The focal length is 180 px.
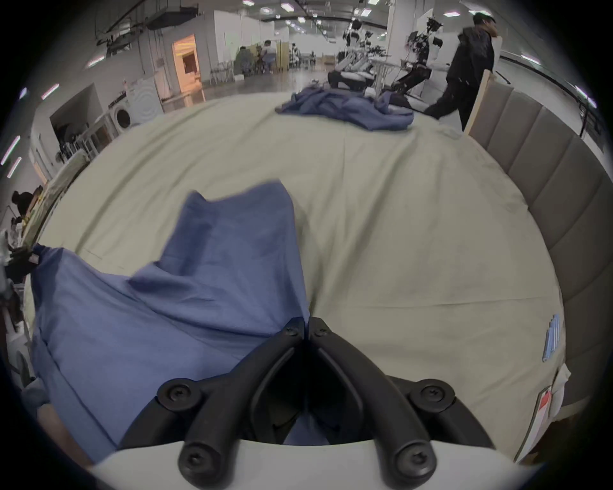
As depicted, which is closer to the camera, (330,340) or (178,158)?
(330,340)

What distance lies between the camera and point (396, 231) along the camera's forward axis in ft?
0.601

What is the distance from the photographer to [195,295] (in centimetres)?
12.5

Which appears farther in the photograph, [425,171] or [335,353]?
[425,171]

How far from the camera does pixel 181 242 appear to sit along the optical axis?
5.80 inches

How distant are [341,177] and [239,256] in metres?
0.165

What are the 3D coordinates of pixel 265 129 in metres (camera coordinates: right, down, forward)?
(-0.084, -0.234, 0.314)

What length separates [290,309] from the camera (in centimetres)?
12.1

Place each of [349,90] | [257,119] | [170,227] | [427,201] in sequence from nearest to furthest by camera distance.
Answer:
[170,227] → [427,201] → [257,119] → [349,90]

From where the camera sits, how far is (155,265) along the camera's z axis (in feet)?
0.436

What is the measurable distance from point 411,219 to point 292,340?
0.191m

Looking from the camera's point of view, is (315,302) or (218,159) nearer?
(315,302)

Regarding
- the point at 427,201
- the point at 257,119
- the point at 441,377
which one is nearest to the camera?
the point at 441,377

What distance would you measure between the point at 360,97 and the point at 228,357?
0.577 meters

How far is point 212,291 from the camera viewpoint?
128 mm

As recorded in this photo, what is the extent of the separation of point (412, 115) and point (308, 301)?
1.847 ft

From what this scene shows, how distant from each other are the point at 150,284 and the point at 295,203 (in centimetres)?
16.9

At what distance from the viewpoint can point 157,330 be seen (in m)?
0.105

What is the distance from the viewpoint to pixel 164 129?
39.8 cm

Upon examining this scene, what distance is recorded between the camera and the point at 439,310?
137mm

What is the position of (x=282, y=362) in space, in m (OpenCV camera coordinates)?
(-0.011, 0.055, 0.073)

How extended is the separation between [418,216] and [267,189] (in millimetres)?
184

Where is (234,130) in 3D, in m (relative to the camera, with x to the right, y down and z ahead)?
(-0.154, -0.245, 0.319)
